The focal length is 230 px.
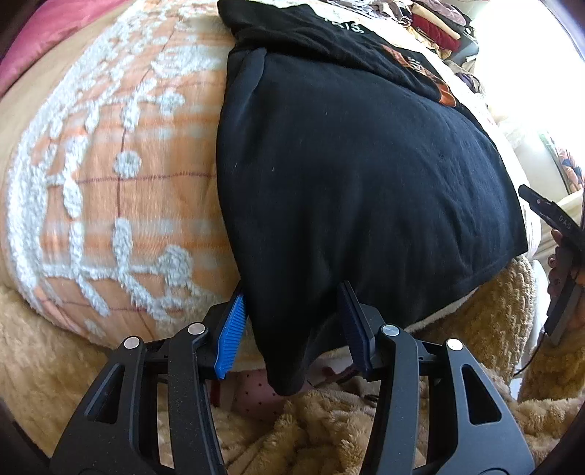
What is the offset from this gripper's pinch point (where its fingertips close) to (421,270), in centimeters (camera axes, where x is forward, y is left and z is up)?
(1.1, -9.3, 0.8)

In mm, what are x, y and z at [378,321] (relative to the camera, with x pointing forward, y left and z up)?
(82, -35, -36)

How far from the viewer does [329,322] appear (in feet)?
0.400

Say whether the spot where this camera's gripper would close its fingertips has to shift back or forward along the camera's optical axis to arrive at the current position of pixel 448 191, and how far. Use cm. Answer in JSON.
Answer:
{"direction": "forward", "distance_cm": 2.9}

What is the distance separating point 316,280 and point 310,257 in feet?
0.040

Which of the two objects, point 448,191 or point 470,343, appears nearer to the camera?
point 448,191

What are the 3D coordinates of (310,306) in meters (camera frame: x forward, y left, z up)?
(0.113, -0.010, -0.038)

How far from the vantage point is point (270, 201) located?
10.7cm

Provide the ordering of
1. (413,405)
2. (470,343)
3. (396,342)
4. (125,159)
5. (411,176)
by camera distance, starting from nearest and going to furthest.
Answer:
(413,405), (396,342), (125,159), (411,176), (470,343)

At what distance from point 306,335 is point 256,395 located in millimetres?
210

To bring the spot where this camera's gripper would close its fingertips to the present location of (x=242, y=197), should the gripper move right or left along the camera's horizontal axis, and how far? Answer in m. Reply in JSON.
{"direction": "left", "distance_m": 0.023}

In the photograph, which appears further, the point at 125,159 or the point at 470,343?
the point at 470,343

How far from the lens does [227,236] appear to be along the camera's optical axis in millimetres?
114

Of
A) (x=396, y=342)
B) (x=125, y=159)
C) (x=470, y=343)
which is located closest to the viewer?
(x=396, y=342)

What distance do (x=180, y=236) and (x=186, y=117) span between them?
7.6cm

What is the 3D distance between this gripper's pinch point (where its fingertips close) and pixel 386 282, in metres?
0.060

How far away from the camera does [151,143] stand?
0.108 meters

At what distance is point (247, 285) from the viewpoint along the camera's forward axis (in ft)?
0.342

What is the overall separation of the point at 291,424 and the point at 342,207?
212 mm

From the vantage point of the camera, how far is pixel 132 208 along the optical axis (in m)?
0.099

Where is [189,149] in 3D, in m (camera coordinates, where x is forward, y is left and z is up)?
(0.114, 0.059, 0.048)

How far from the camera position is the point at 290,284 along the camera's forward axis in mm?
109

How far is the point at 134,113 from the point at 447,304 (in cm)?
29.8

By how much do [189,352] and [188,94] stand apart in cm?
15.3

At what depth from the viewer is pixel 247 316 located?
11.1 centimetres

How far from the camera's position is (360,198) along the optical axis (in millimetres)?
125

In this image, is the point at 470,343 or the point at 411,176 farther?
the point at 470,343
